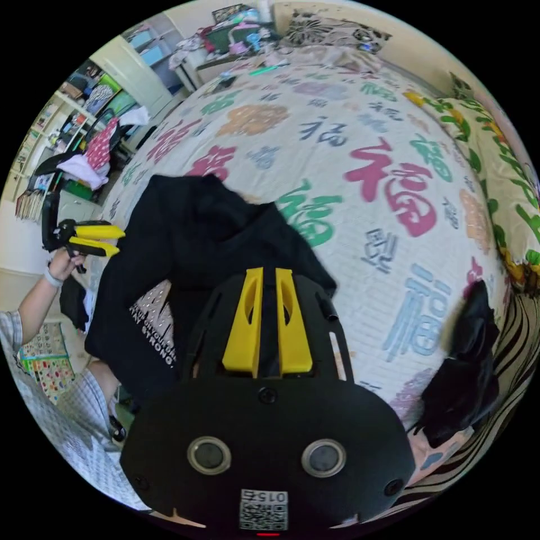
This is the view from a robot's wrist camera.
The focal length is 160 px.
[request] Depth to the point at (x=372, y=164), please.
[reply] 223 millimeters
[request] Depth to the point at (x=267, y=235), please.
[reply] 225 millimeters
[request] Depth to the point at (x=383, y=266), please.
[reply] 207 millimeters
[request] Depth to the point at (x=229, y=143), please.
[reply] 287 millimeters
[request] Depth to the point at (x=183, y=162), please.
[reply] 308 millimeters
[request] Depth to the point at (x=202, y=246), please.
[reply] 254 millimeters
